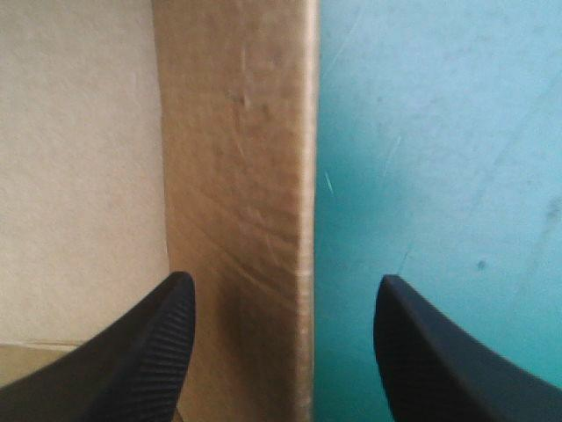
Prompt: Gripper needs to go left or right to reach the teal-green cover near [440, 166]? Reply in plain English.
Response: Compared with the jaws, the teal-green cover near [440, 166] is off to the right.

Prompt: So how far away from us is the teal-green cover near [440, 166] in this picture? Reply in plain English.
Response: From where the picture was taken, the teal-green cover near [440, 166] is about 7.4 inches away.

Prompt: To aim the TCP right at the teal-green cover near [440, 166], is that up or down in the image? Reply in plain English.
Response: In this camera frame, the fingers aim at the teal-green cover near [440, 166] once they move up.

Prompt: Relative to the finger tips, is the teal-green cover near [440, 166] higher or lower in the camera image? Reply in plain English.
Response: The teal-green cover near [440, 166] is higher in the camera image.

